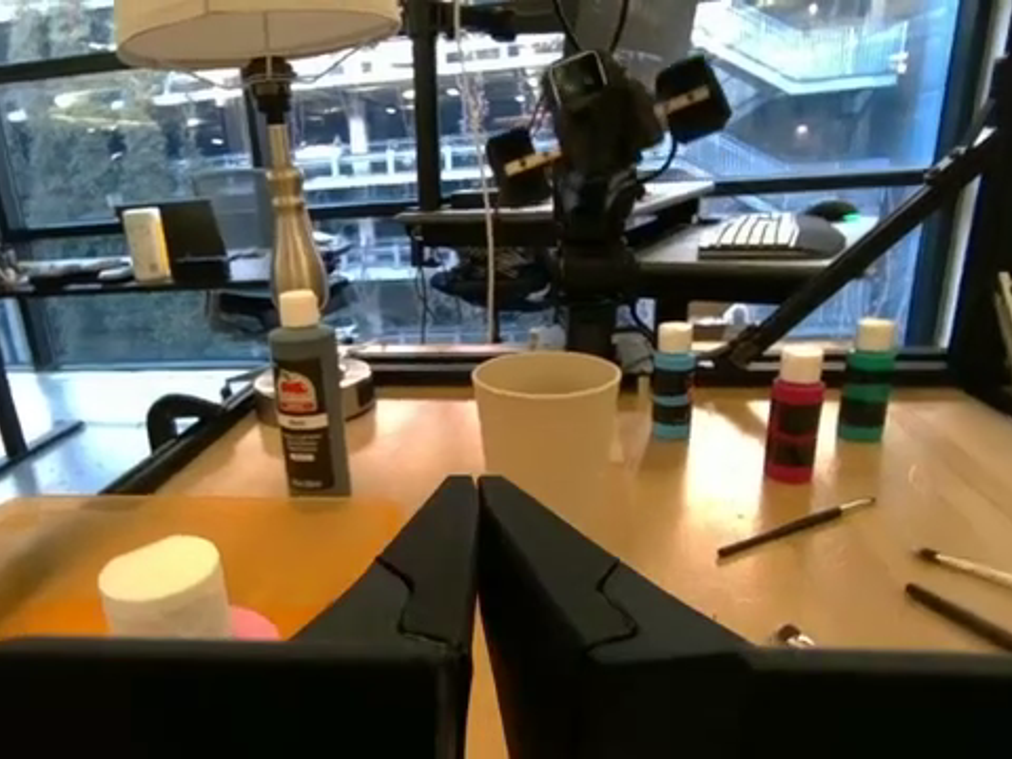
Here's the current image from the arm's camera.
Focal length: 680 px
the pink paint bottle estimated length (m): 0.103
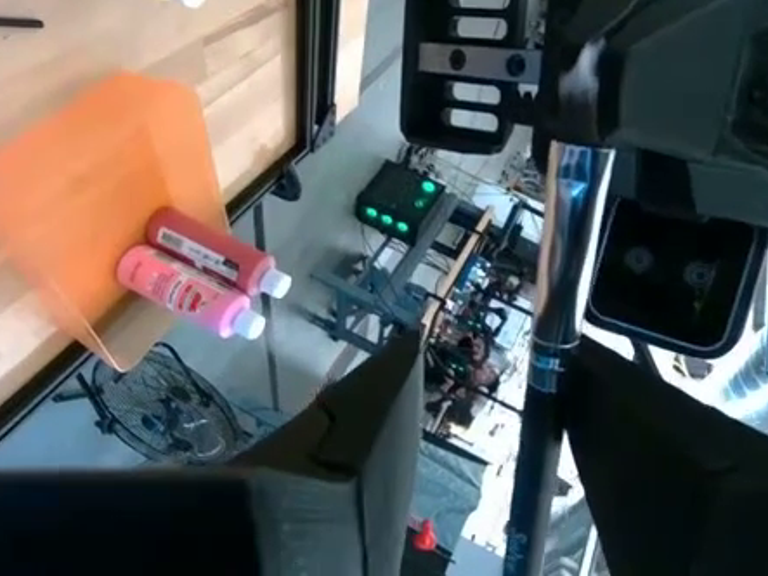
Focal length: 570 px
the red paint bottle @ (x=245, y=266) estimated length (m): 0.170
